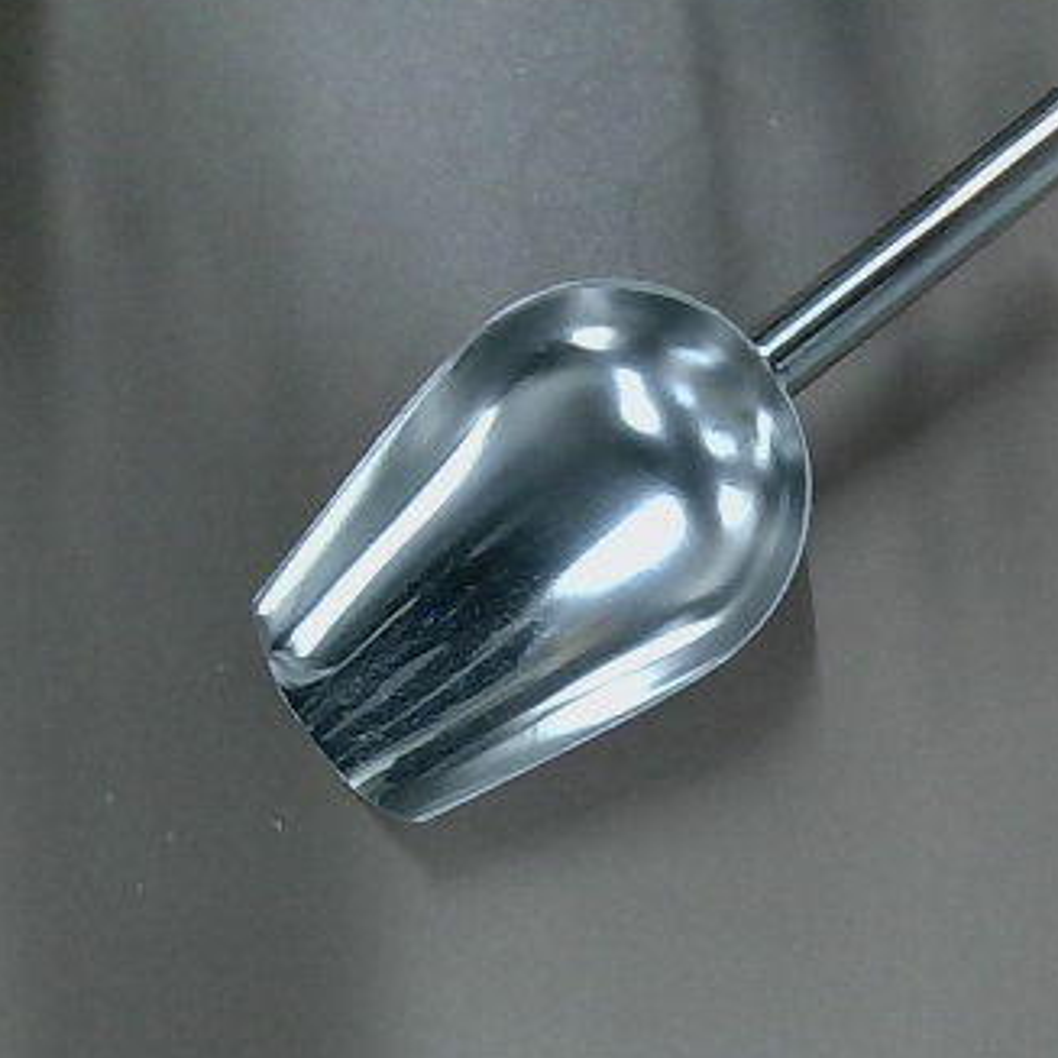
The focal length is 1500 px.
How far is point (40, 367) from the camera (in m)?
0.385
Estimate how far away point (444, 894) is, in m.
0.380
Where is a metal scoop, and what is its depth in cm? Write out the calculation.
Position in the image: (574, 525)
Edges: (568, 286), (808, 526)
Apparent size = sqrt((808 - 568)**2 + (526 - 286)**2) = 339 px
Real size ~ 7.9 cm
Distance from the camera = focal length * real size / apparent size = 1500 * 7.9 / 339 = 35.0 cm
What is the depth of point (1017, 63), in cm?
39.0
